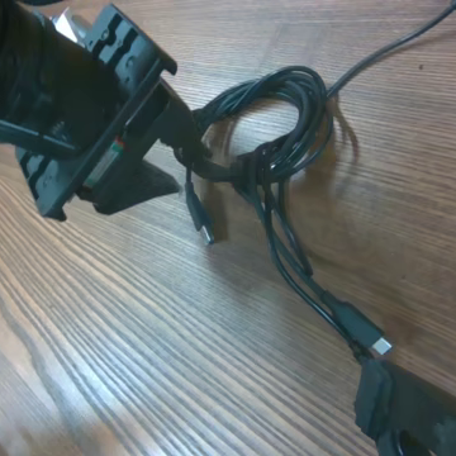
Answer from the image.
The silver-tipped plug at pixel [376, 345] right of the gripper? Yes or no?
yes
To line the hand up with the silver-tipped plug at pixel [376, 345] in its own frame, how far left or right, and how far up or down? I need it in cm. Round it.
11 cm right, 8 cm down
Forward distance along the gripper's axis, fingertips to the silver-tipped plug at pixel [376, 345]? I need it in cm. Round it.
10 cm
